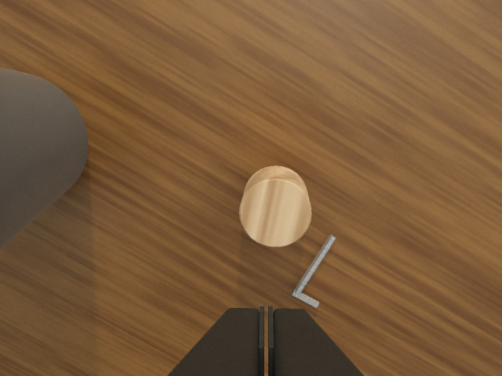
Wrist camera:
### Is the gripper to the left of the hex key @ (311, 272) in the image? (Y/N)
Y.

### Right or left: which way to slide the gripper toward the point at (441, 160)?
right

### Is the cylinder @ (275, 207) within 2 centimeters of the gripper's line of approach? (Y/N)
Y.

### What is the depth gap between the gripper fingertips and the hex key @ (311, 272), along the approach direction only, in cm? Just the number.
10.1

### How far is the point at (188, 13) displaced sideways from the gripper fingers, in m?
left: 0.032

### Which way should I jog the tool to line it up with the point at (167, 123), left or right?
left

